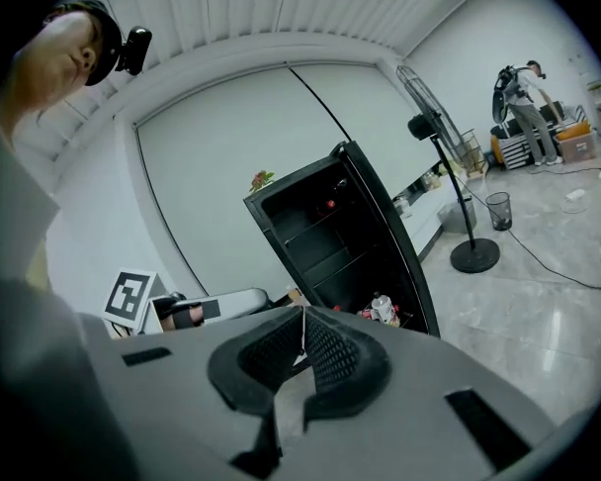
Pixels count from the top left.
From where the camera stands, is the spot at pixel column 170, row 240 or the spot at pixel column 401, row 141 closer? Answer: spot at pixel column 170, row 240
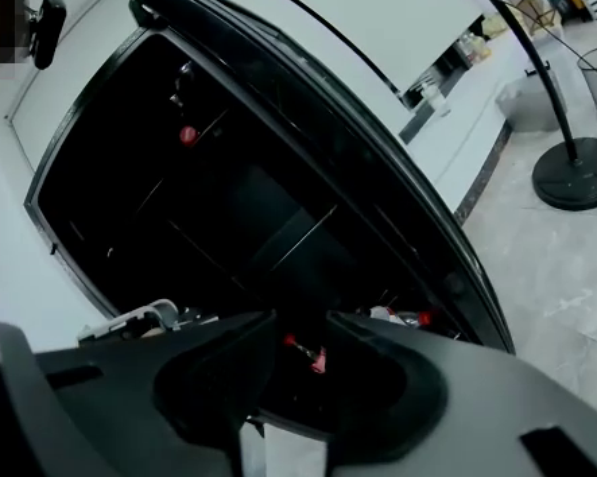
From where the camera stands, is the spot at pixel column 441, row 62 or the spot at pixel column 450, row 136 closer? Answer: spot at pixel column 450, row 136
